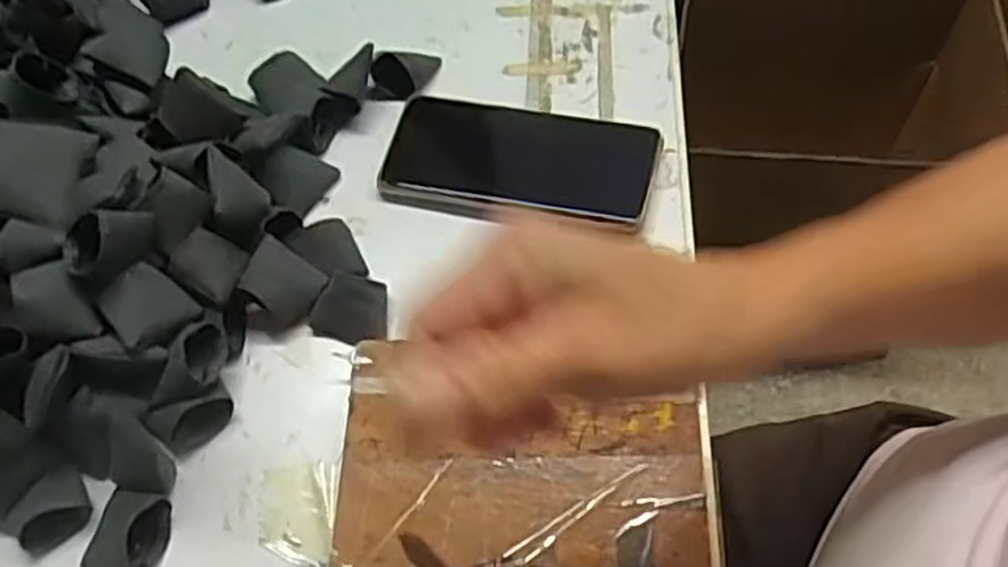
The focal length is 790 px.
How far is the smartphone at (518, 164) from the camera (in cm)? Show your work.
Edge pixels: (386, 149), (652, 184)
Actual size across the line of sight ≈ 16.1 cm
Size in pixels = √((652 - 386)² + (184 - 149)²) = 268 px
Depth = focal length × actual size / size in pixels = 790 × 16.1 / 268 = 47.5 cm
